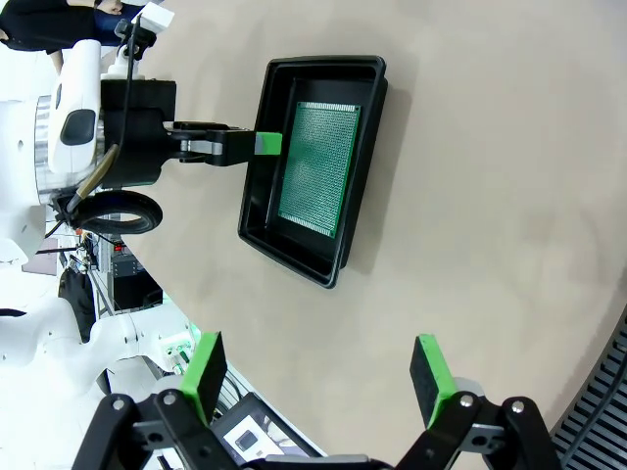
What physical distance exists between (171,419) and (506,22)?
0.294 metres

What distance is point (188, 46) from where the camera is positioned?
51.4 cm

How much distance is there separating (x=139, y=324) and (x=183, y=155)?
0.657 meters

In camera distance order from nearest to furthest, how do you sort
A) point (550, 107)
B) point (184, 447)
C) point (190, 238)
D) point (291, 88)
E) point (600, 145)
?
point (184, 447) < point (600, 145) < point (550, 107) < point (291, 88) < point (190, 238)

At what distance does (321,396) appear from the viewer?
13.76 inches

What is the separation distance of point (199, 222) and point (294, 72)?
0.892 feet

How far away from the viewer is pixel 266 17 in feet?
1.204

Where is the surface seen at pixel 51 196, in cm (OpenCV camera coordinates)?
(-19.4, -3.5, 20.8)

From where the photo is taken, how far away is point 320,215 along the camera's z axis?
0.331 meters

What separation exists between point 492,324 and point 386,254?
10.3 centimetres

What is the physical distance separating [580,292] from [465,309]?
0.087 m

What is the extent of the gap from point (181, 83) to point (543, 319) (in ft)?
1.972

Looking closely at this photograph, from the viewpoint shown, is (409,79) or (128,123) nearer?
(128,123)

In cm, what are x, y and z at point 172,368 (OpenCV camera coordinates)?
(-37.3, 33.2, 84.4)

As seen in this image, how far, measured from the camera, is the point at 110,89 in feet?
0.714

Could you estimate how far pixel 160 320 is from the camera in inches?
31.98

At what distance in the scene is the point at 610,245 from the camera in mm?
162

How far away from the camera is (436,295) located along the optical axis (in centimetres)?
25.5

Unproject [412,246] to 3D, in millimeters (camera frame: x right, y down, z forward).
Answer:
(78, 2, 267)

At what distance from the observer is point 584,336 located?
175mm

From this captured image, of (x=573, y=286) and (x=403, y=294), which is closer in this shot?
(x=573, y=286)

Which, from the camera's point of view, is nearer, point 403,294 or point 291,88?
point 403,294

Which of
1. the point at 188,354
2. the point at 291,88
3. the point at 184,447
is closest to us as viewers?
the point at 184,447
